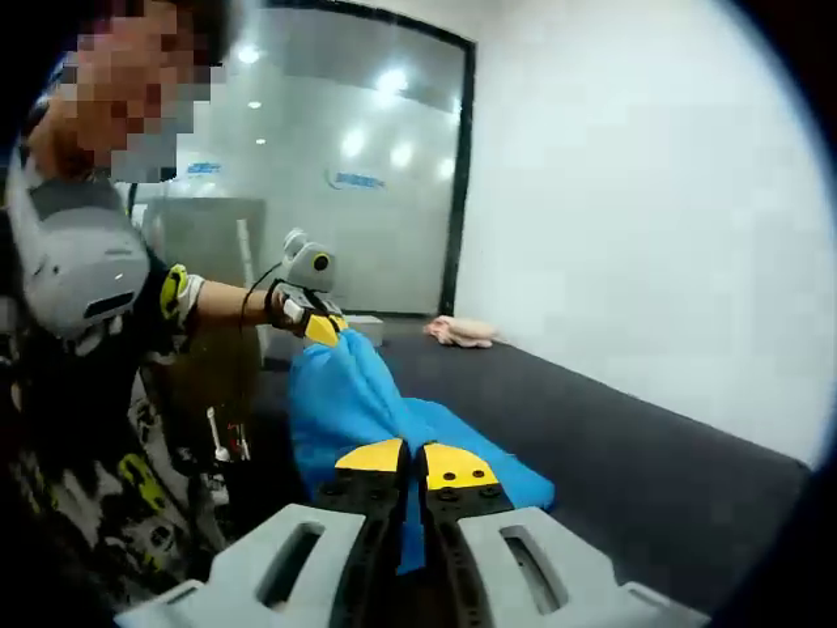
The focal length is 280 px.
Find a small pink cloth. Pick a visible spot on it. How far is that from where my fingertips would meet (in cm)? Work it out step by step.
Where the fingertips would meet: pixel (440, 426), depth ~ 12.8 cm
Small pink cloth: pixel (463, 332), depth ~ 76.6 cm
Ahead = object depth - fingertip depth = 76.6 - 12.8 = 63.8 cm
Right of the fingertips ~ 11.9 cm
Down from the fingertips ~ -0.1 cm
Distance = sqrt(ahead**2 + right**2 + down**2) = sqrt(63.8**2 + 11.9**2 + (-0.1)**2) = 64.9 cm
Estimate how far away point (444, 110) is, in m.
1.012
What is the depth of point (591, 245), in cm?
57.9
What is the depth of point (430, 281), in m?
1.162
